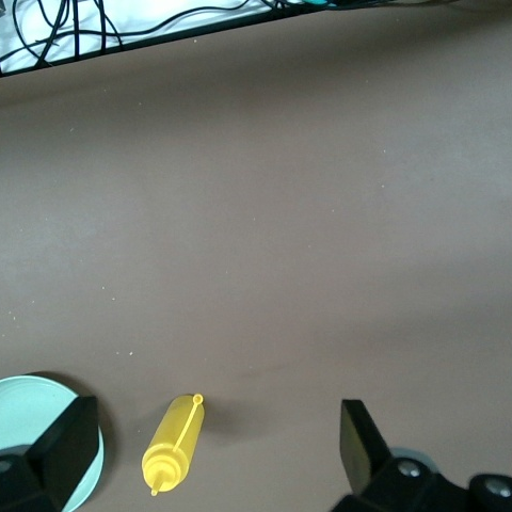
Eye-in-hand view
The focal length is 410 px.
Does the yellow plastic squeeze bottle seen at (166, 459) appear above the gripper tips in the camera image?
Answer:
no
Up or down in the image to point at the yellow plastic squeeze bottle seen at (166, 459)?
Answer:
down
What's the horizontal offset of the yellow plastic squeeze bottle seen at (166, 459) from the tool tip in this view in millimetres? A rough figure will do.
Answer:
left: 70
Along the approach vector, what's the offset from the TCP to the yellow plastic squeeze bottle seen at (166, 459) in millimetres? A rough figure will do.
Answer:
225
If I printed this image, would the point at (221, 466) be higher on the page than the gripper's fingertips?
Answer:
no
